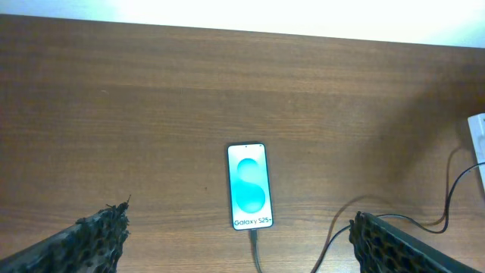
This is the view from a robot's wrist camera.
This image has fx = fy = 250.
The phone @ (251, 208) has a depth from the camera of 46cm.
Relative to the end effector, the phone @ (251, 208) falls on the right.
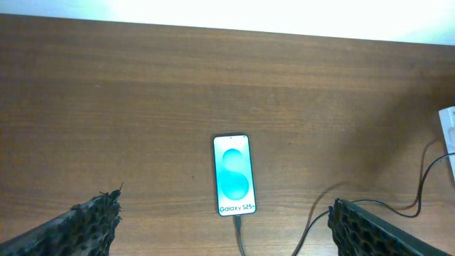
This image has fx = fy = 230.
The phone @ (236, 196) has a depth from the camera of 46cm.
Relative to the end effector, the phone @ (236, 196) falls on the right.
